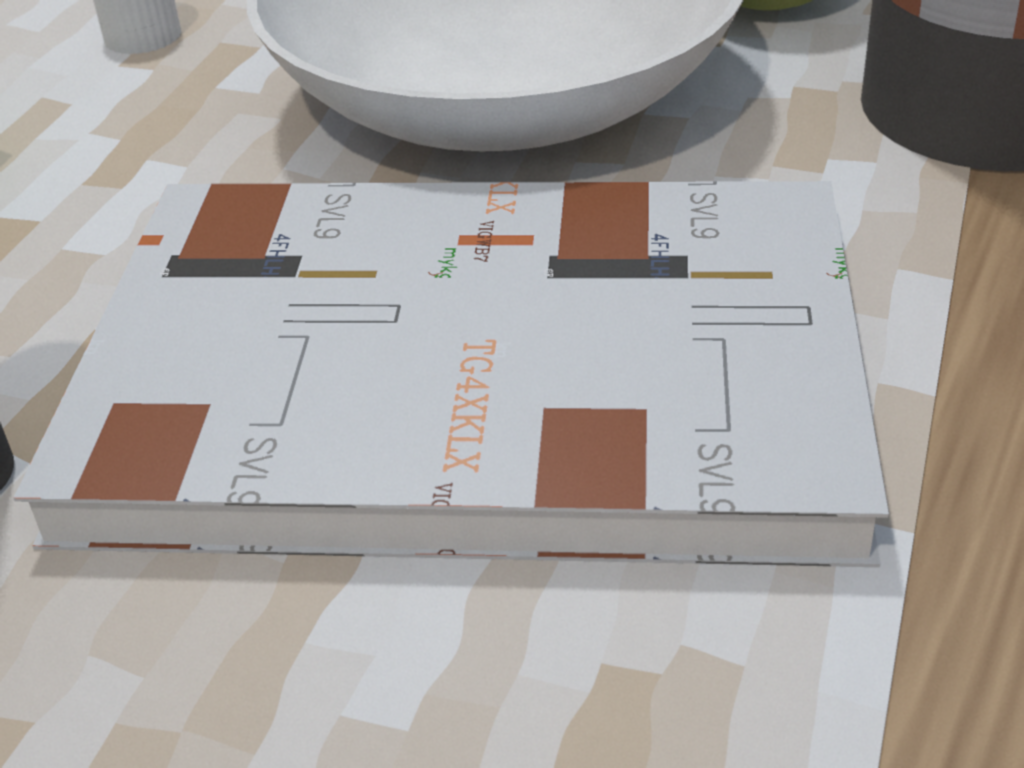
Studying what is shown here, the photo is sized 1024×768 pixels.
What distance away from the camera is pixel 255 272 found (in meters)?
0.349

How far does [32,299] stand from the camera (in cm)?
37.2

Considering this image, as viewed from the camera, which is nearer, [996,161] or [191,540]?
[191,540]

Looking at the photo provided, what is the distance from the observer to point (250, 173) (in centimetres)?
41.5

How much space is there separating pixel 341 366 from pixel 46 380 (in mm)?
80

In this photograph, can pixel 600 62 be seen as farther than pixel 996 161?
Yes

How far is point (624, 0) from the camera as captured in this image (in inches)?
18.12

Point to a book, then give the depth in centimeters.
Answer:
(474, 378), 31.3 centimeters

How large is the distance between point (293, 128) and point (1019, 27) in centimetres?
21.0

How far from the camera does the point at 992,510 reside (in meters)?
0.297

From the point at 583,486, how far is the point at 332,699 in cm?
6.5

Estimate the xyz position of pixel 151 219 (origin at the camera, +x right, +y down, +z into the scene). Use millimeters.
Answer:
(-94, -43, 370)

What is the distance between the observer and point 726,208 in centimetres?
36.0

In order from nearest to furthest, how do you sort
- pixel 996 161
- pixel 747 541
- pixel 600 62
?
1. pixel 747 541
2. pixel 996 161
3. pixel 600 62

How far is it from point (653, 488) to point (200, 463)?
0.311 feet

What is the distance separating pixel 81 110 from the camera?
0.450 metres

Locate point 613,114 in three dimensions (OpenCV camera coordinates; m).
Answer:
(0.028, -0.073, 0.385)

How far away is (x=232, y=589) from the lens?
11.42 inches
